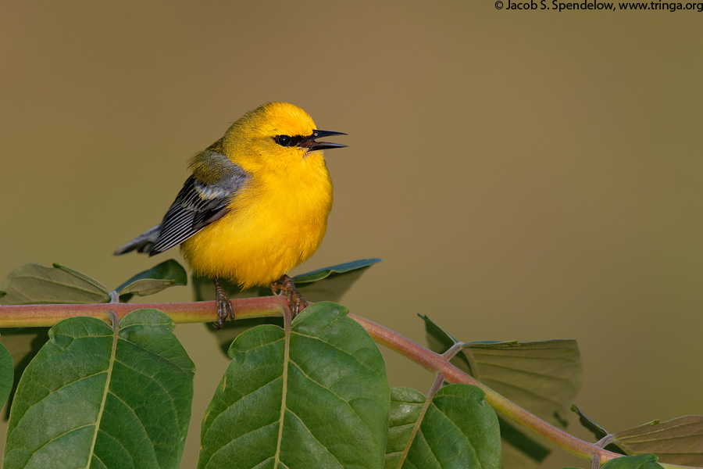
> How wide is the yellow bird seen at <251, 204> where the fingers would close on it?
Around 5.1 centimetres.
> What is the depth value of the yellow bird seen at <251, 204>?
Around 30.7 centimetres.
